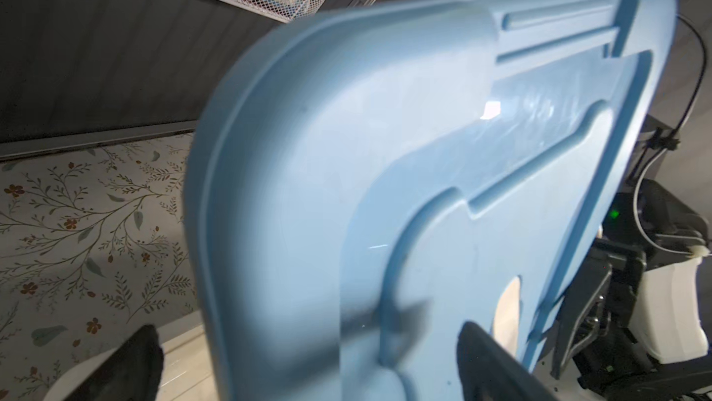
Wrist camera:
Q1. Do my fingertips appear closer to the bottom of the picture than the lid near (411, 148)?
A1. Yep

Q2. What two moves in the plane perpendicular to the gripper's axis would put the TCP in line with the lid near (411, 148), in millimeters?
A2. Right: 25 mm; up: 54 mm

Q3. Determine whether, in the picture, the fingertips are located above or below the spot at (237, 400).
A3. Above

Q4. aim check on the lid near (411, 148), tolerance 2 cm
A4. Nope

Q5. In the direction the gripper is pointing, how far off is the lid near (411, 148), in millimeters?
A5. 7 mm

